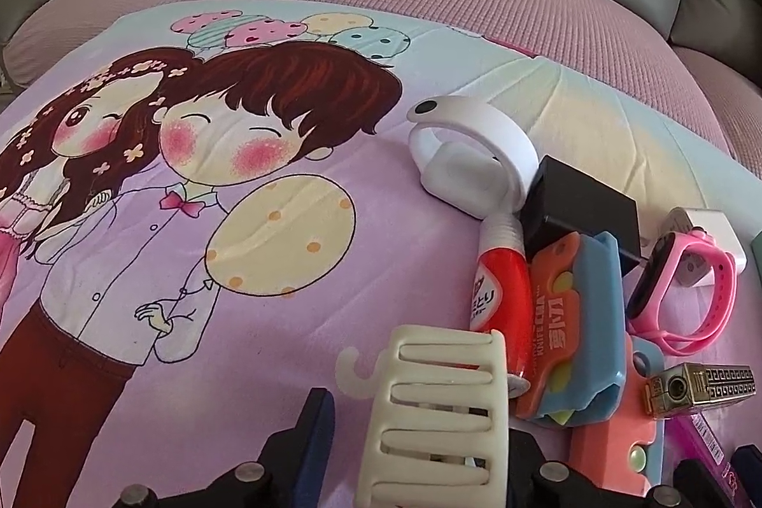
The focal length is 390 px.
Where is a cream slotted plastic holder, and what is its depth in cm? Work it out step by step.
Pixel: (431, 454)
Endpoints: (368, 430), (508, 440)
Size in the image = sqrt((508 - 368)**2 + (440 - 430)**2) = 140 px
Actual size ~ 3.2 cm
Depth = focal length * actual size / size in the image = 390 * 3.2 / 140 = 8.9 cm
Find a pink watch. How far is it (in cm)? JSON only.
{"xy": [644, 305], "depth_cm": 13.9}
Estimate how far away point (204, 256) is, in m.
0.150
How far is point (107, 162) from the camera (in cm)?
16.9
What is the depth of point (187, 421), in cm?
11.6
